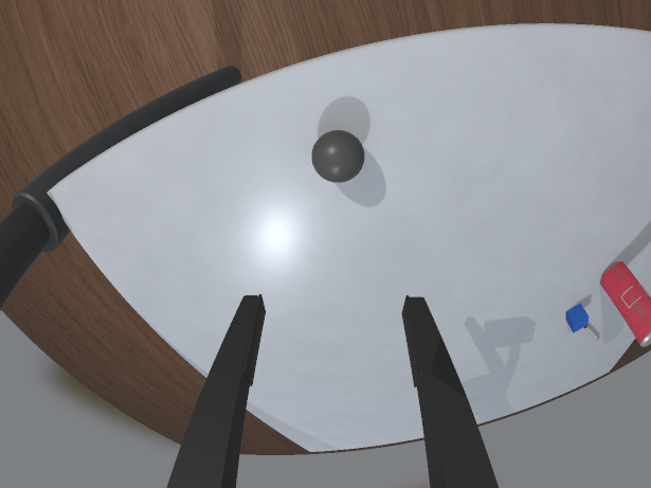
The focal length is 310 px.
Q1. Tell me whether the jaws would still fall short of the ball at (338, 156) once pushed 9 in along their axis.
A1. no

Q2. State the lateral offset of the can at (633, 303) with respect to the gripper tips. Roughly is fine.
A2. 16 in right or so.

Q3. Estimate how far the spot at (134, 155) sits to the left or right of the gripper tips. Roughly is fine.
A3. Roughly 7 in left.

